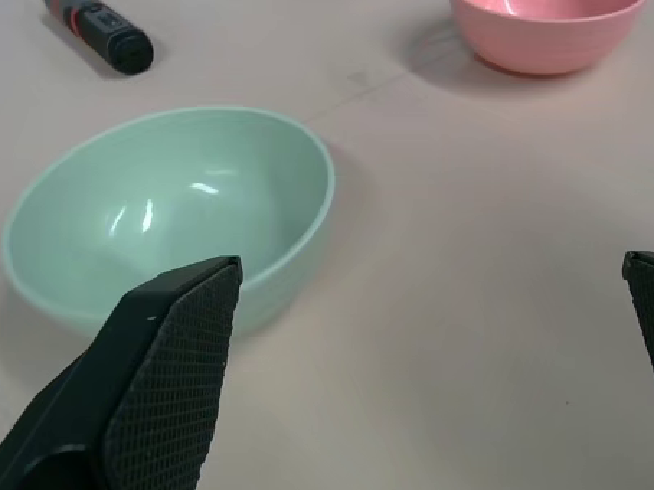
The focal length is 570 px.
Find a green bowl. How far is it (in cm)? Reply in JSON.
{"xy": [169, 211], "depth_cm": 29.4}
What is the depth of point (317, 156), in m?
0.262
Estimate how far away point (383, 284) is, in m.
0.269
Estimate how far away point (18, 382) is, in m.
0.244
